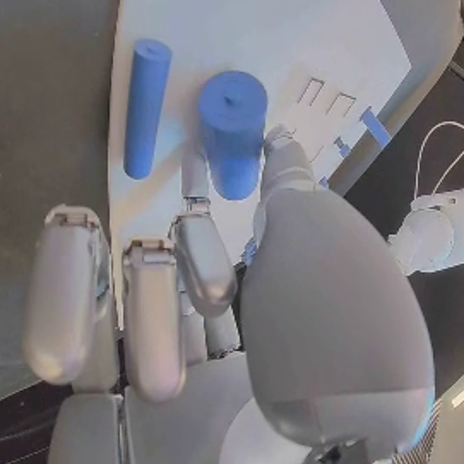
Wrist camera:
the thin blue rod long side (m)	0.049
